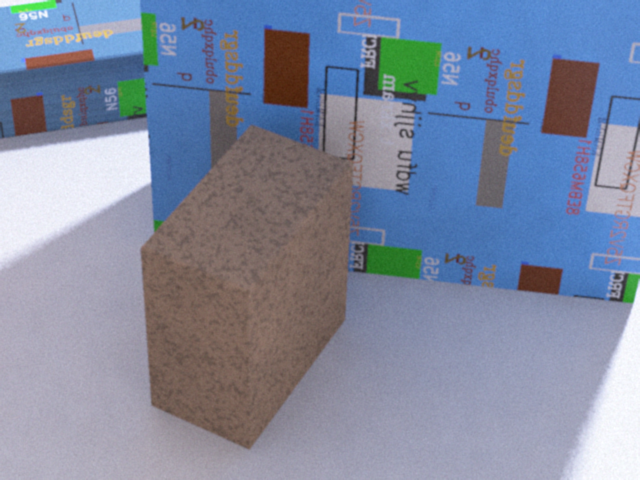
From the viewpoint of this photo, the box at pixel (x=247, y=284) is 53.8 cm away.
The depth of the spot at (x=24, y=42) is 69.7 cm.
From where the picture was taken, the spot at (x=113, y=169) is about 69.6 cm away.
